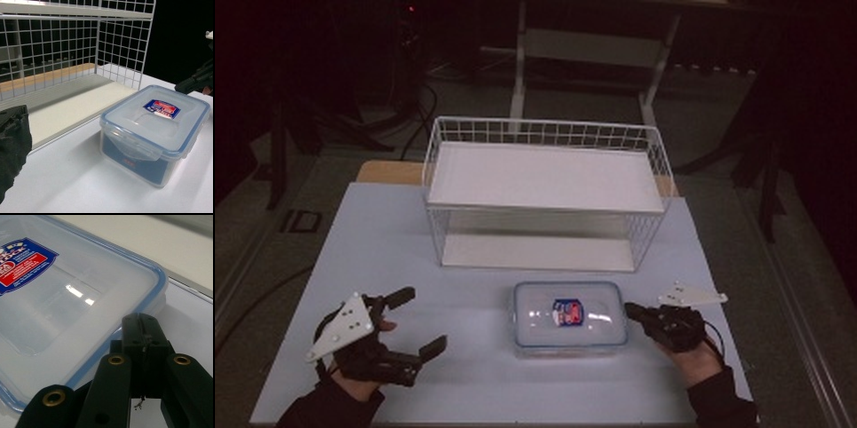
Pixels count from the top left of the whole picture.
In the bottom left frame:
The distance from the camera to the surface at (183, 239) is 23 centimeters.
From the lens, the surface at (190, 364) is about 7 centimeters away.
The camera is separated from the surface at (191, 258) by 21 centimeters.
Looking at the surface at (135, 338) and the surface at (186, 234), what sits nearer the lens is the surface at (135, 338).
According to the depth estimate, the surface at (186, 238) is 23 centimeters from the camera.
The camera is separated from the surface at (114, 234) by 25 centimeters.
